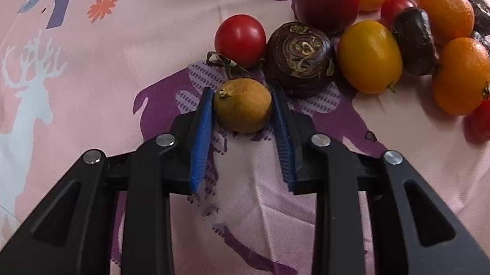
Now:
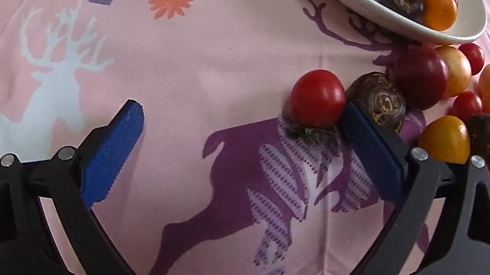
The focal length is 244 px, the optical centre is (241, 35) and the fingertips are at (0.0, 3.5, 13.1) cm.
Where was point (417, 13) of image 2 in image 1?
out of view
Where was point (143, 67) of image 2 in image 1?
[87, 60]
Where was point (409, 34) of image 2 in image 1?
out of view
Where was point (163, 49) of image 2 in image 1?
[99, 43]
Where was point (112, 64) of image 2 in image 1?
[66, 66]
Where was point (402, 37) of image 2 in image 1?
out of view
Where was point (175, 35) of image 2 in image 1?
[106, 30]
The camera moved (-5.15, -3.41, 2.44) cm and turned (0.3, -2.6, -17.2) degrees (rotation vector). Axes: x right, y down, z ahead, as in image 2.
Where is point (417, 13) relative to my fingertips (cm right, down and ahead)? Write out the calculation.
Match in image 1: out of view, so can't triangulate
Depth ≈ 15.3 cm
Right of the camera ≈ 13.7 cm
Down from the camera ≈ -1.7 cm
From the fingertips = (right, down, depth) - fingertips = (13.7, -1.7, 15.3) - (0.0, 3.5, 13.1) = (13.7, -5.2, 2.2) cm
Between the fingers? no
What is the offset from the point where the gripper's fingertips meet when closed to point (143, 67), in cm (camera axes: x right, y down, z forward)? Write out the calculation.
Match in image 1: (87, 60)
Lens distortion: too large to triangulate
Depth ≈ 13.9 cm
Right of the camera ≈ -6.0 cm
Down from the camera ≈ 1.9 cm
From the fingertips = (right, down, depth) - fingertips = (-6.0, 1.9, 13.9) - (0.0, 3.5, 13.1) = (-6.0, -1.6, 0.8) cm
Between the fingers? no
